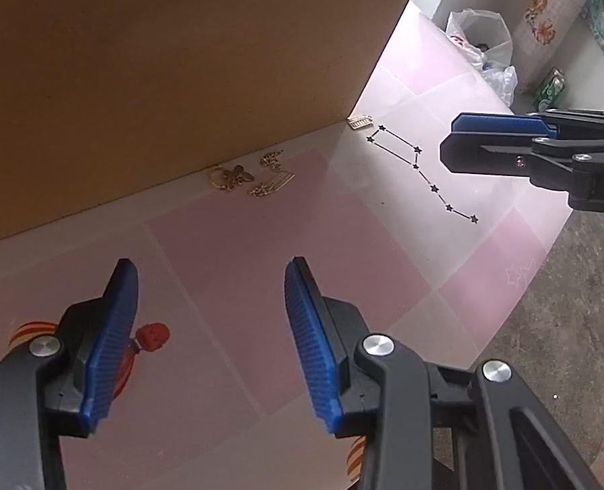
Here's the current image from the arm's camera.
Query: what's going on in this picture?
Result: a robot gripper is held over a pink and white checked surface with some gold-coloured trinkets lying beside a big brown panel, and part of another gripper shows at the right.
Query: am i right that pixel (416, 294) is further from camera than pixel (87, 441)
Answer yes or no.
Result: yes
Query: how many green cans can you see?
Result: there's one green can, near the top right corner.
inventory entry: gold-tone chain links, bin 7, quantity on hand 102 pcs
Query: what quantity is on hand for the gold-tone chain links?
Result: 102 pcs
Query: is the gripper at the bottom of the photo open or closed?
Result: it's open
